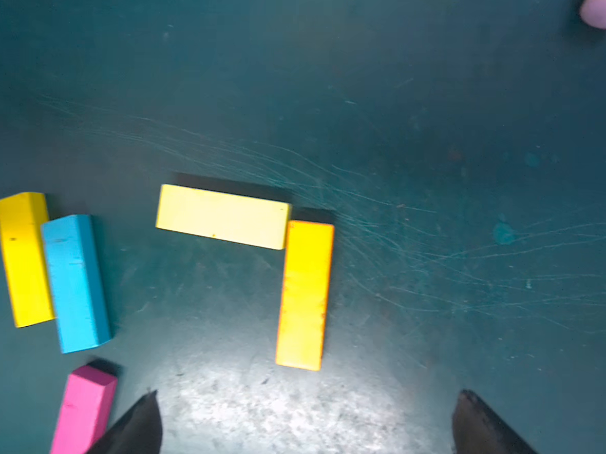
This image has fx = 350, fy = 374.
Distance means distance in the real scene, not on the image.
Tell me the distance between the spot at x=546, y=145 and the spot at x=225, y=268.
22.1cm
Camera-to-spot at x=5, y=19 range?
27.6cm
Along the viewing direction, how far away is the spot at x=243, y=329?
24.0cm
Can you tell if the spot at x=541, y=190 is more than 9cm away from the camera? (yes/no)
yes
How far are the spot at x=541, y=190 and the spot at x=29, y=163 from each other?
36.8cm
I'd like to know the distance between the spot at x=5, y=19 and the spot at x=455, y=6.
34.4cm
